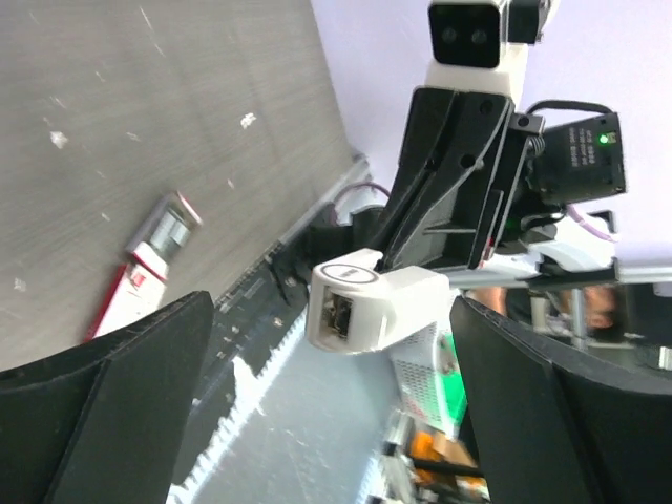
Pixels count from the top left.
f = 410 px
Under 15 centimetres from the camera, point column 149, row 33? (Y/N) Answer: N
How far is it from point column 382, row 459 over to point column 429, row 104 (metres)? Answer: It comes to 0.744 metres.
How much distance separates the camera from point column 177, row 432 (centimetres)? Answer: Roughly 11.8 centimetres.
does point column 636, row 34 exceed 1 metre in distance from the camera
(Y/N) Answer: N
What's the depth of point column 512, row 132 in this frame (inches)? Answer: Roughly 9.3 inches.
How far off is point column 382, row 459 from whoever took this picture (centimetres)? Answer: Around 79.8 centimetres.
